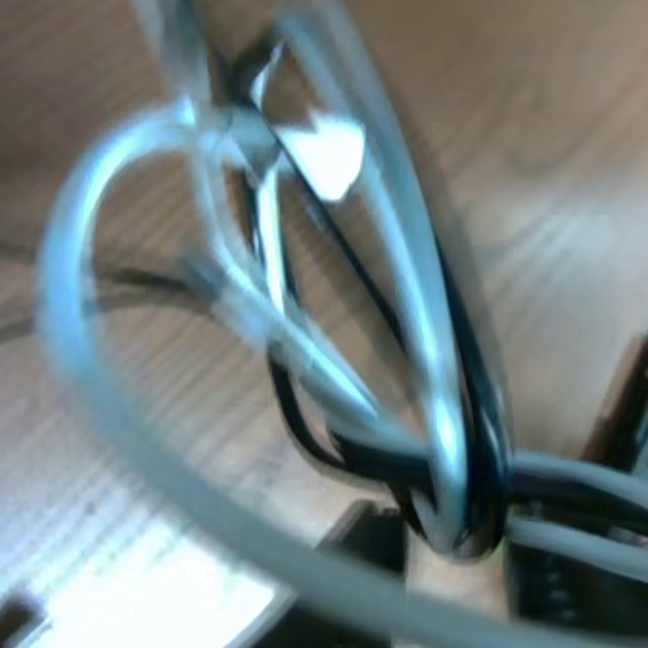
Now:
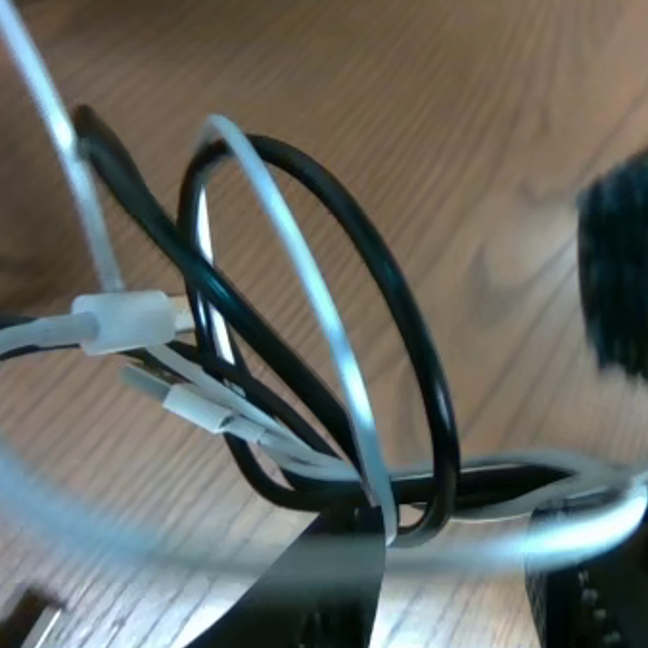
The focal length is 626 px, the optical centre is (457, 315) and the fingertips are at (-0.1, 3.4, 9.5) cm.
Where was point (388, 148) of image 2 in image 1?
[395, 91]
